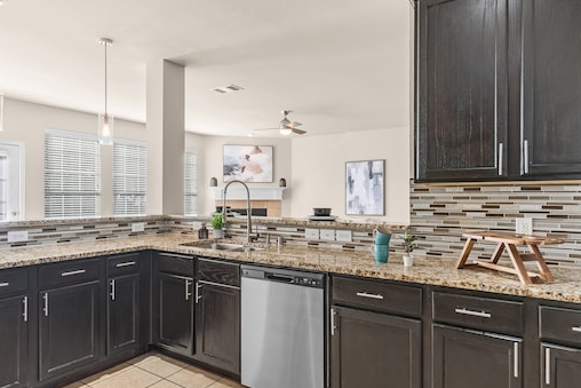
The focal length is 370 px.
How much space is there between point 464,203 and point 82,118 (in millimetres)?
6366

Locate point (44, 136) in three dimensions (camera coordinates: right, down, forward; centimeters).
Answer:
(-383, -89, 590)

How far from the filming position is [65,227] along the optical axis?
3151 millimetres

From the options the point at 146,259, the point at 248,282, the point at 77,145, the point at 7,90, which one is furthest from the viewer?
the point at 77,145

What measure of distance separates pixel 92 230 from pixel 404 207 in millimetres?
5789

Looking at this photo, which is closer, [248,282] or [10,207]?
[248,282]

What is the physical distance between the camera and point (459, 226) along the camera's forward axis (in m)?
2.27

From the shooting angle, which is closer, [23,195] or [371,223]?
[371,223]

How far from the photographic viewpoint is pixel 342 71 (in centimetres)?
428

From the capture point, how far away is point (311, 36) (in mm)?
3327

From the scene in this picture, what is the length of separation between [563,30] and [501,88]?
36 centimetres

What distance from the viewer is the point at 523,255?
72.7 inches

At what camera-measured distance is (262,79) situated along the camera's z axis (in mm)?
4565

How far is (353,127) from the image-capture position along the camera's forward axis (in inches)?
296

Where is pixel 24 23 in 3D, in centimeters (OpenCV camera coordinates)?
(-217, -139, 312)

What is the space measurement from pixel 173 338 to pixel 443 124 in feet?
8.24

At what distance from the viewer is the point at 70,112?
6.26 meters

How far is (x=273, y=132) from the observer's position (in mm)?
7899

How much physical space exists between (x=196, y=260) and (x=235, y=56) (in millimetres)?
2187

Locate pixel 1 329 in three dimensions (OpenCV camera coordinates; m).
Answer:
(-1.72, 0.81, 2.25)

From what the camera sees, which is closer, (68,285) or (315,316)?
(315,316)

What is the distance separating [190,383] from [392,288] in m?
1.67

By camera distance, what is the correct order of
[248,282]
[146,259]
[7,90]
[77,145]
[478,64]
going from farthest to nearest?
[77,145] > [7,90] > [146,259] > [248,282] > [478,64]
